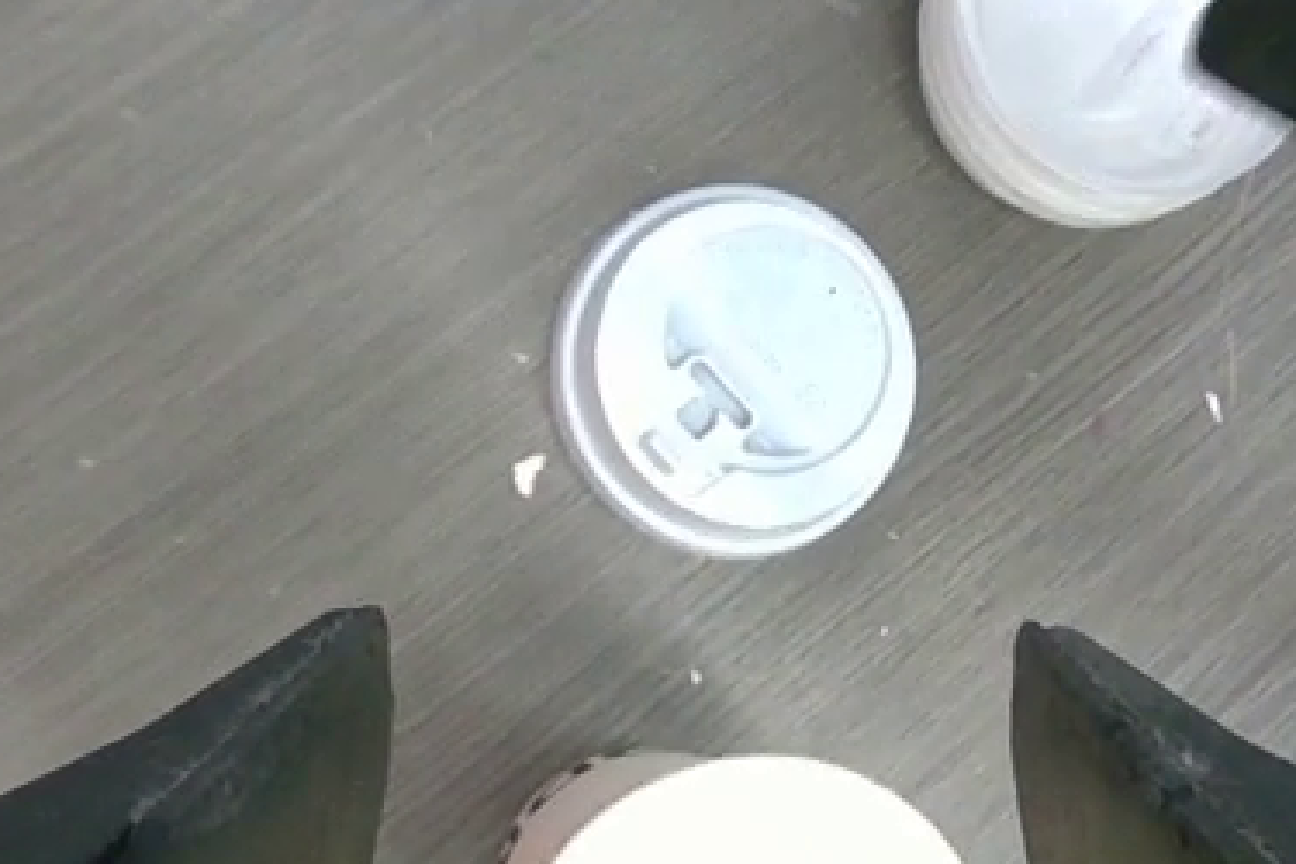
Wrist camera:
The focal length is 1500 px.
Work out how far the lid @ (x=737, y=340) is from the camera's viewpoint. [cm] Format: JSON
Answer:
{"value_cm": 35.1}
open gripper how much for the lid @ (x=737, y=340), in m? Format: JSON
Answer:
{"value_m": 0.087}
